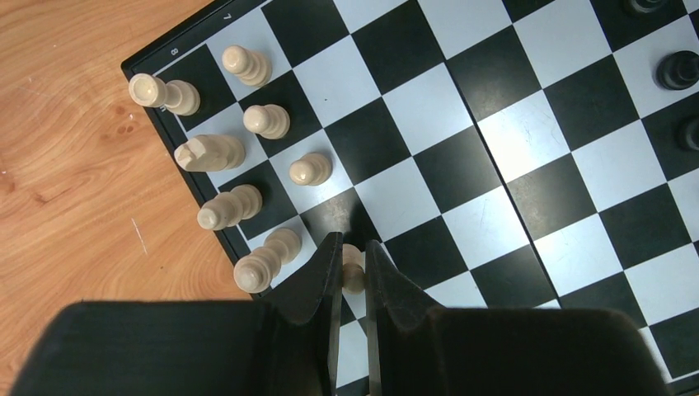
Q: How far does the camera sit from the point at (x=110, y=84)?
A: It's about 19.6 centimeters away.
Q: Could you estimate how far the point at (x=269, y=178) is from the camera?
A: Estimated at 17.9 centimeters.
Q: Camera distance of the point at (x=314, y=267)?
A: Around 10.5 centimeters.
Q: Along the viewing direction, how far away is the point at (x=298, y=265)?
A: Maybe 18.5 centimeters.
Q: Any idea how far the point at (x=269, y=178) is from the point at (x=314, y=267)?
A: Best guess: 8.6 centimeters.
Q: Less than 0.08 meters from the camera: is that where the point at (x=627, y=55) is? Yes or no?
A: no
